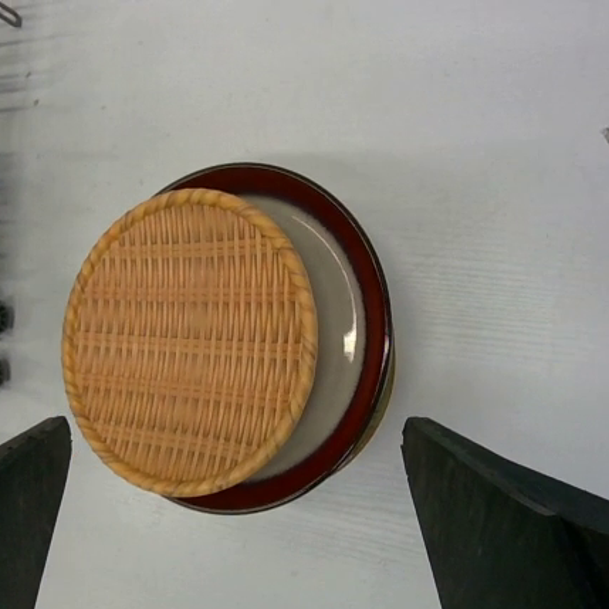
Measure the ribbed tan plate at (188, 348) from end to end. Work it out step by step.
Real size ≈ 17.2 cm
Opposite edges: (189, 189), (189, 496)
Size in pixels = 496 - 189 = 307 px
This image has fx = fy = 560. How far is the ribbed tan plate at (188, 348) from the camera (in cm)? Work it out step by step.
Depth = focal length · real size / size in pixels = 560 · 17.2 / 307 = 31.4 cm
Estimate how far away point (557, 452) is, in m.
0.323
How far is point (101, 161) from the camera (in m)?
0.445
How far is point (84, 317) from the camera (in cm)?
36.0
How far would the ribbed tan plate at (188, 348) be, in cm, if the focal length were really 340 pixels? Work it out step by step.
Depth = focal length · real size / size in pixels = 340 · 17.2 / 307 = 19.0 cm
